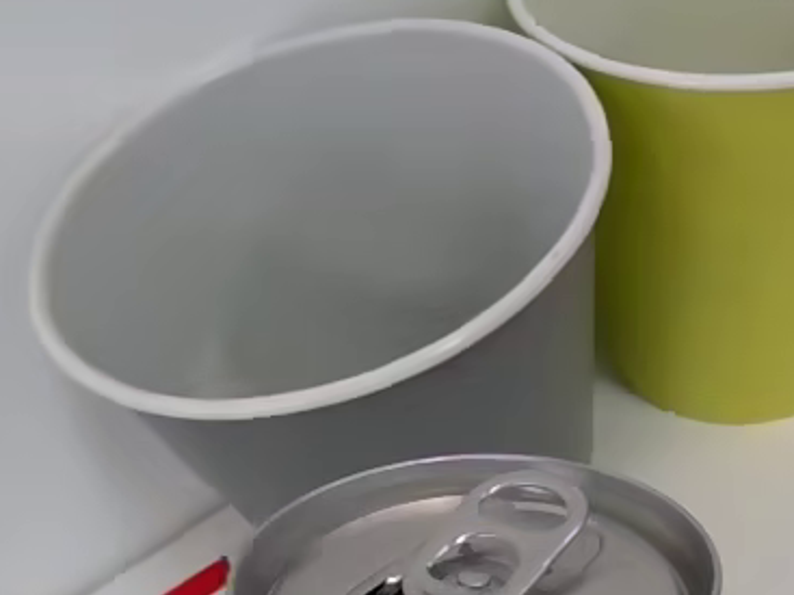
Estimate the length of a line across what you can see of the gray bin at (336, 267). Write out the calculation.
True span: about 19.1 cm
Opposite edges: (32, 326), (596, 220)
Span in the image = sqrt((596 - 32)^2 + (326 - 220)^2) = 574 px
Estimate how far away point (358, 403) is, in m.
0.237
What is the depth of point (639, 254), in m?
0.387
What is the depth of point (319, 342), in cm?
42.8
